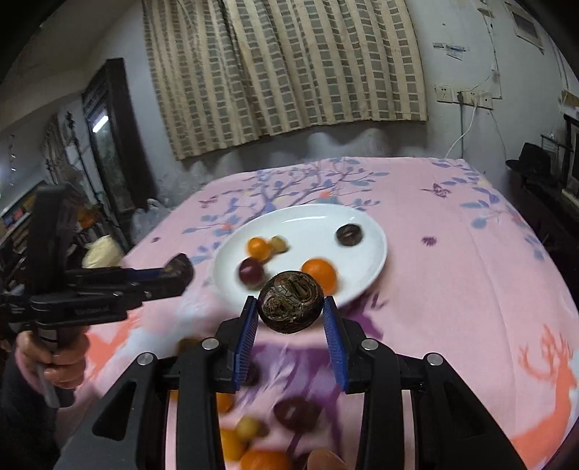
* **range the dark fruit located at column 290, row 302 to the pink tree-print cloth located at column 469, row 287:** 0.241 meters
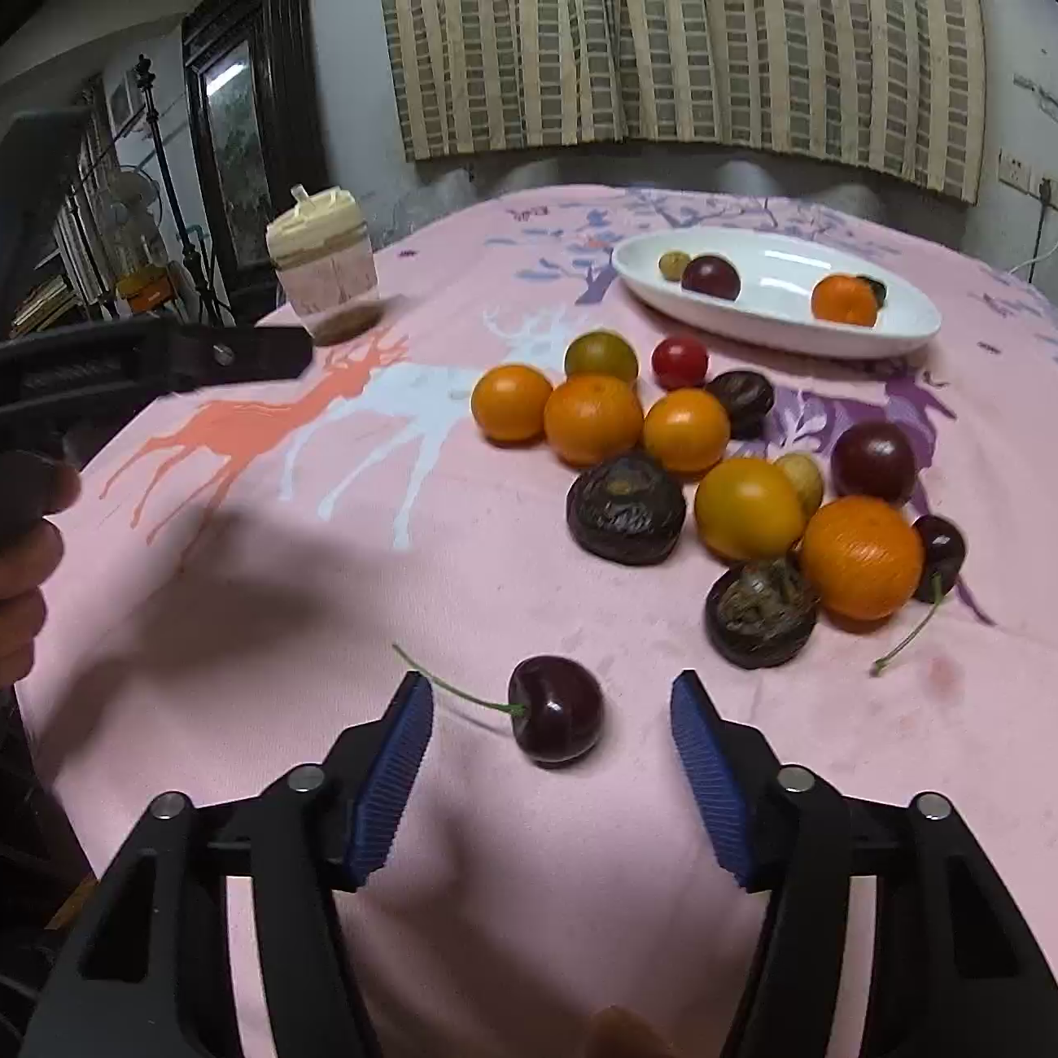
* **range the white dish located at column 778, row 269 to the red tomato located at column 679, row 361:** 0.242 meters
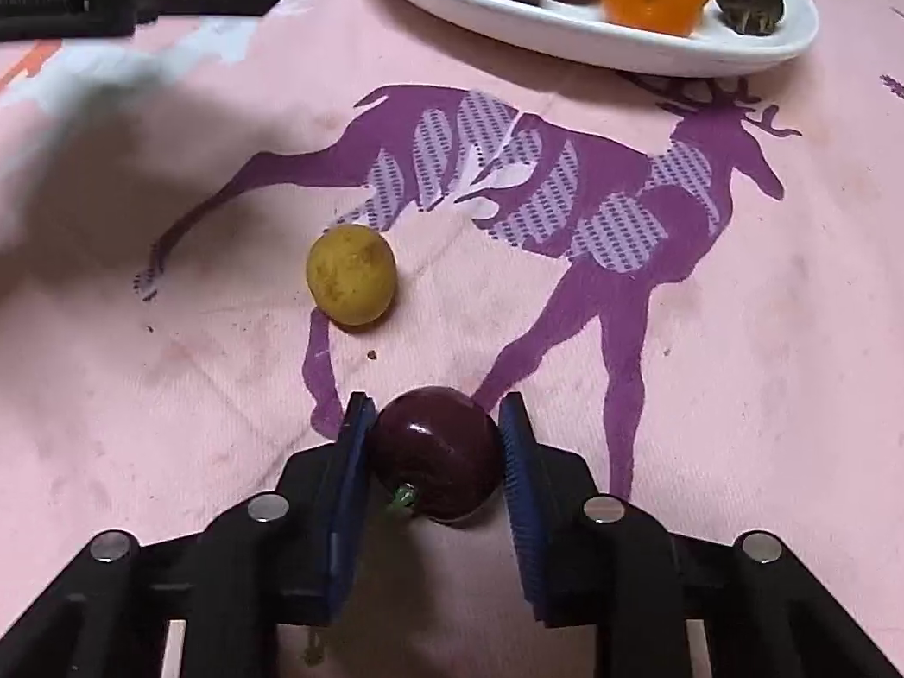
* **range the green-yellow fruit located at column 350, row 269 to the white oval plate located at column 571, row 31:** 0.113 meters
